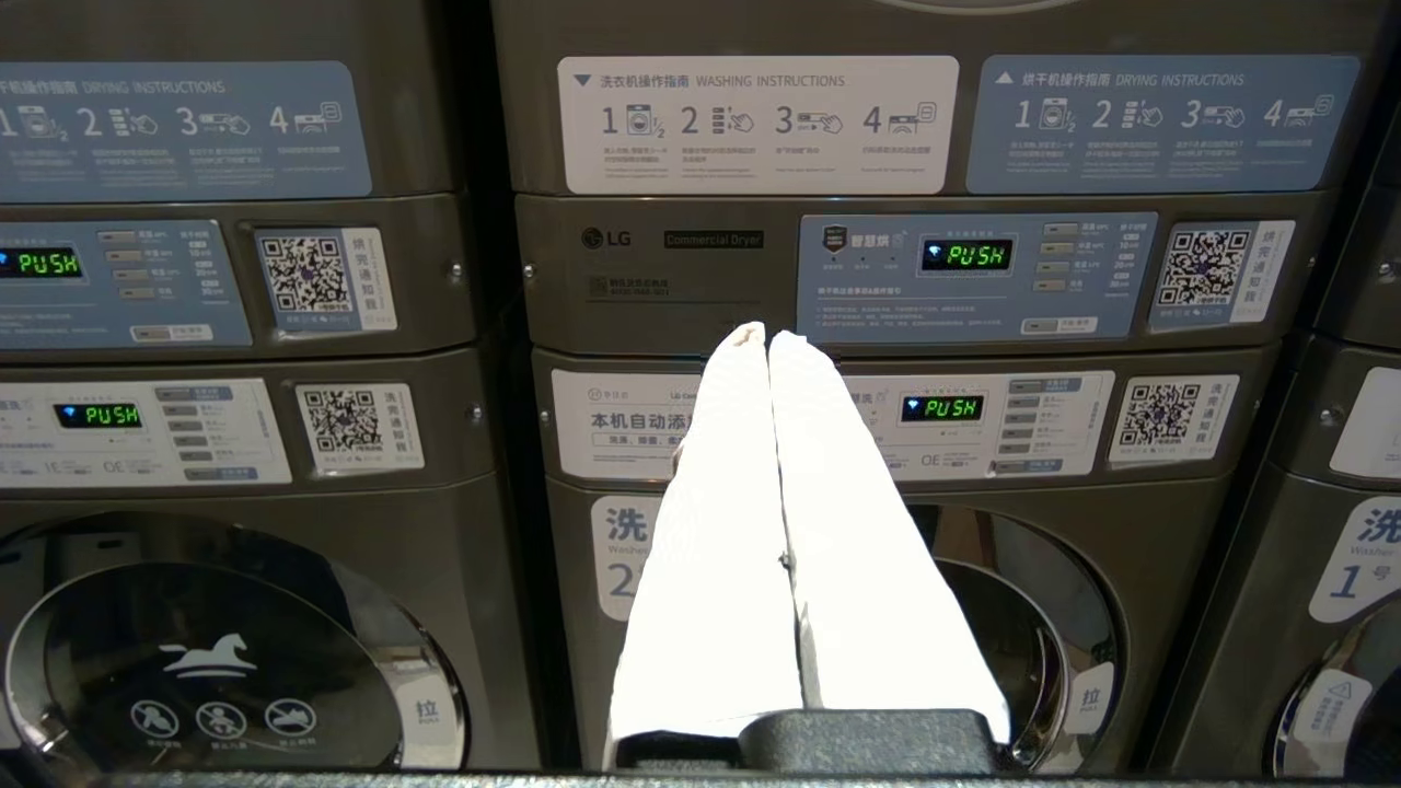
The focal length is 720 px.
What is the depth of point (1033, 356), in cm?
60.1
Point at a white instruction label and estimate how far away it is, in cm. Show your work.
Location: (727, 124)
Edges: (563, 125), (951, 125)
Size in the image = 951 - 563 = 388 px
Real size ~ 28.3 cm
Depth = focal length * real size / size in the image = 720 * 28.3 / 388 = 52.5 cm
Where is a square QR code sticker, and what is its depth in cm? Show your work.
Location: (357, 417)
Edges: (306, 430), (415, 423)
Size in the image = sqrt((415 - 306)**2 + (430 - 423)**2) = 109 px
Real size ~ 9.6 cm
Depth = focal length * real size / size in the image = 720 * 9.6 / 109 = 63.4 cm
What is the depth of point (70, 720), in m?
0.801
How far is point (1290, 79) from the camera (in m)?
0.518
